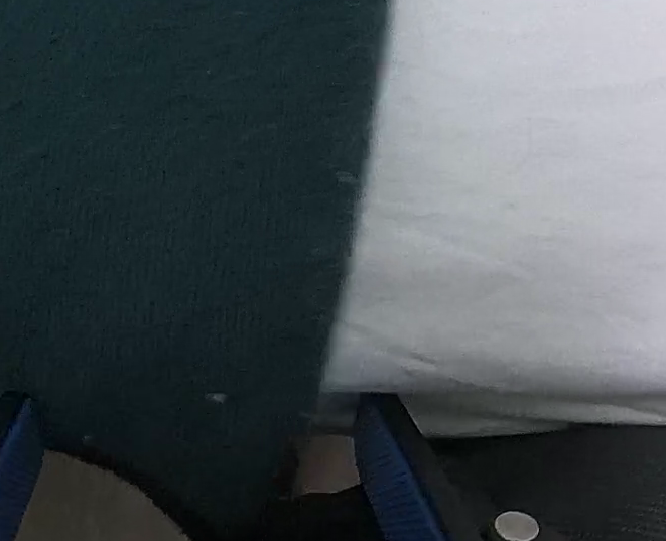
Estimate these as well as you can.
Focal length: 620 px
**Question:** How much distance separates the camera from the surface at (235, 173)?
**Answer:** I'd estimate 11.5 cm.

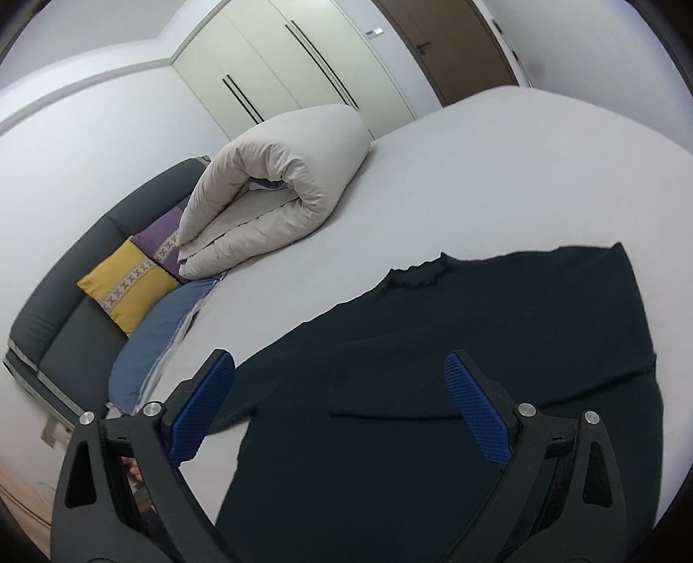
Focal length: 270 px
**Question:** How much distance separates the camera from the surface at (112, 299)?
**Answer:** I'd estimate 104.8 cm.

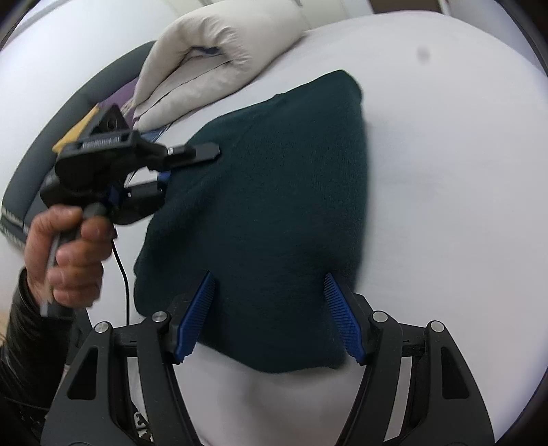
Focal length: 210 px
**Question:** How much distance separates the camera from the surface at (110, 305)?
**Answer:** I'd estimate 28.1 cm.

